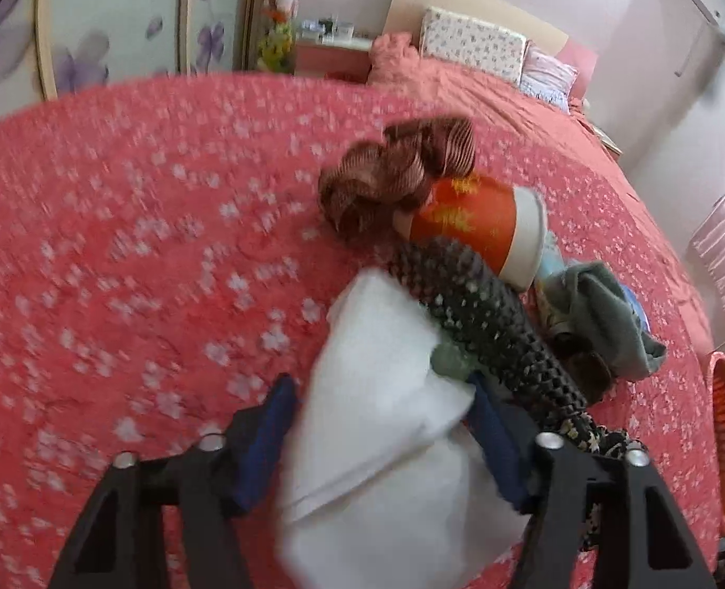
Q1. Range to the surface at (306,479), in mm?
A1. 90 millimetres

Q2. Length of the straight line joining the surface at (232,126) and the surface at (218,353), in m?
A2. 0.219 metres

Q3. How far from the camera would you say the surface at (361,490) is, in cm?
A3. 8.9 centimetres

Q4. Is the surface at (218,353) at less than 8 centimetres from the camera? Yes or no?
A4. No

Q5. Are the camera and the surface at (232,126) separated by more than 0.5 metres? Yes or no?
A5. No

